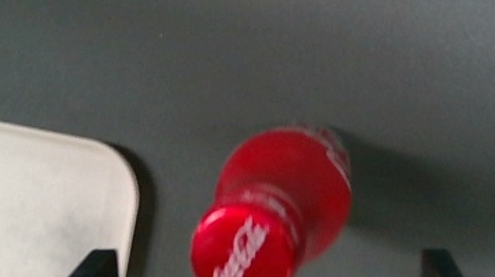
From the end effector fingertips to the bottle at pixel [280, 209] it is 3.3 cm.
